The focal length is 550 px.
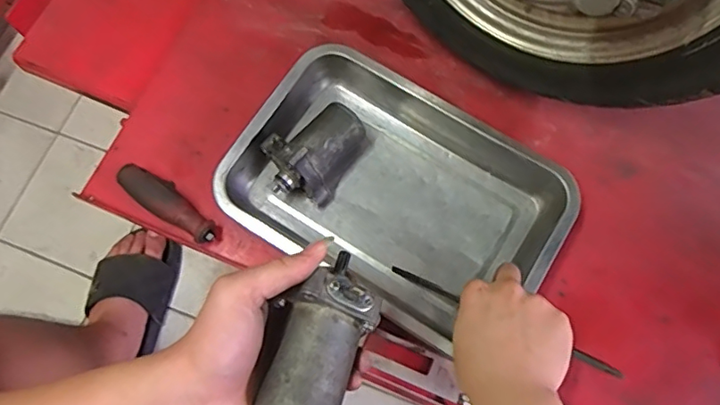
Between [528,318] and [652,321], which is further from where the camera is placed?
[652,321]

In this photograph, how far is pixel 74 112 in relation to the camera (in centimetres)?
97.3

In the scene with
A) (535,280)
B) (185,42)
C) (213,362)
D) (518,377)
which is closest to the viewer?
(213,362)

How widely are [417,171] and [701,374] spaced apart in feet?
1.08

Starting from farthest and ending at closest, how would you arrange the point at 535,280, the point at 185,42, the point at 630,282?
the point at 185,42 > the point at 630,282 > the point at 535,280

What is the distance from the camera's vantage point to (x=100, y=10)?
2.060 feet

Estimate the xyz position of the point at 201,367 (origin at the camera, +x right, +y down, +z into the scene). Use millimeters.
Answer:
(-85, 88, 289)

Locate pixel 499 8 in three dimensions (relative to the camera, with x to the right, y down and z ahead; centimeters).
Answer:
(13.7, -19.0, 54.3)

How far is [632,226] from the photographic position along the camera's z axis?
0.56 metres

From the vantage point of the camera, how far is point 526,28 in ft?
1.76

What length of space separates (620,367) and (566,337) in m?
0.15

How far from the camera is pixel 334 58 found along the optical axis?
0.58 metres

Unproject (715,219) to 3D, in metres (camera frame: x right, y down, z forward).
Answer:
(0.363, 0.018, 0.565)

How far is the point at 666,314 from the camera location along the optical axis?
0.54 m

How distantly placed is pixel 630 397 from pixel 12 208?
93.4 cm

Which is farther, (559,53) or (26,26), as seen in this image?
(26,26)

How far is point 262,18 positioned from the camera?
2.079 ft

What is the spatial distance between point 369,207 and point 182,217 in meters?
0.19

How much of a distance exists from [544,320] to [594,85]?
235mm

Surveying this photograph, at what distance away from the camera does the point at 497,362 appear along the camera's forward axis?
39.7cm

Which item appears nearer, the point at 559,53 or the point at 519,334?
the point at 519,334

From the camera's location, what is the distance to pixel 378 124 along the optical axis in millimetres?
594

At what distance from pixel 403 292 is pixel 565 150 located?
0.23 m
